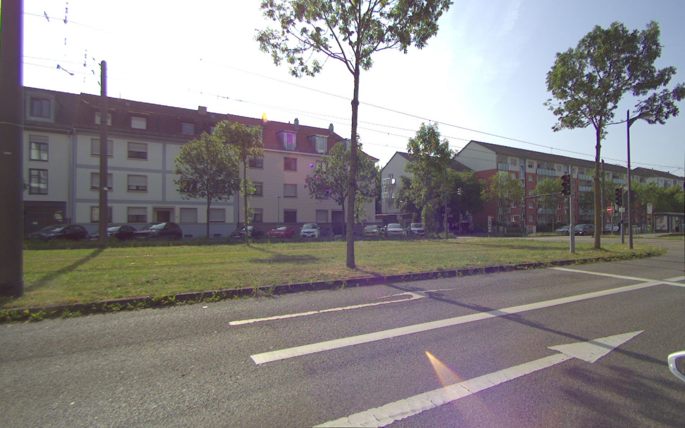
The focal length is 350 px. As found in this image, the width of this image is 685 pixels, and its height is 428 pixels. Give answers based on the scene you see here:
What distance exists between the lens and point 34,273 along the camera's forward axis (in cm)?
827

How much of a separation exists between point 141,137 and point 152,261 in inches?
1148

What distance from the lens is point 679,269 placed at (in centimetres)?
1065

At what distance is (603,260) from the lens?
12784 millimetres

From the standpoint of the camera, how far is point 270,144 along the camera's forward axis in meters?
40.9

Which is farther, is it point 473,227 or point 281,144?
point 473,227

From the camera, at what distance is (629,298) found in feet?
22.1

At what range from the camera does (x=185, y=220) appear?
36336 millimetres

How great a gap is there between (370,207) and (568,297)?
41.6 m

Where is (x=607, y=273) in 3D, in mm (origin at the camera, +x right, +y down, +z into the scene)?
(7283, 1500, 9738)

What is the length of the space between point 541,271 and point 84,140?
37.8m

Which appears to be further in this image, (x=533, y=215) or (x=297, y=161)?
(x=533, y=215)

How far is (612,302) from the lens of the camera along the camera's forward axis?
6.34 meters

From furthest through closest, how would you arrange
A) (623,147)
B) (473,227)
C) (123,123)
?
(473,227) → (123,123) → (623,147)

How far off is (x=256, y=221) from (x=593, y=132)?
3248cm

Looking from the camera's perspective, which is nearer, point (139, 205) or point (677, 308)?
point (677, 308)

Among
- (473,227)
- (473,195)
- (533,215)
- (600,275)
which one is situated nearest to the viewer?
(600,275)

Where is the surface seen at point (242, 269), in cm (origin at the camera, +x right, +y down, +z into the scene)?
(-248, 123, 852)

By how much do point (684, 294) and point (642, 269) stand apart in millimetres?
4000

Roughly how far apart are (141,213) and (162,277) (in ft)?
104

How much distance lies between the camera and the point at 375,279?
813cm

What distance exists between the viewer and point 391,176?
6790cm

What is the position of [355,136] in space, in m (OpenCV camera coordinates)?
(0.30, -2.15, 9.79)
